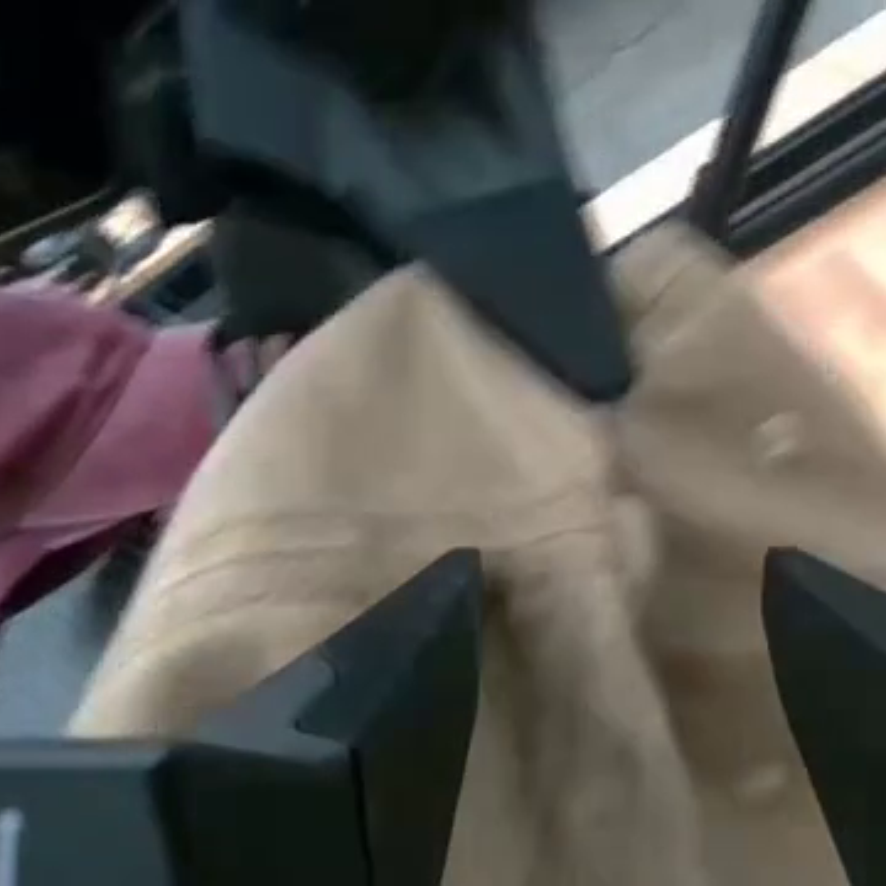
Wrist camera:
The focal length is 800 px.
**How much reach is still needed along the approach axis to get level with the maroon hat?
A. 5 cm
B. 9 cm
C. 15 cm
D. 26 cm**
D.

**Which direction and how far sideways to align the fingertips with the maroon hat?
A. 26 cm right
B. 26 cm left**
B.

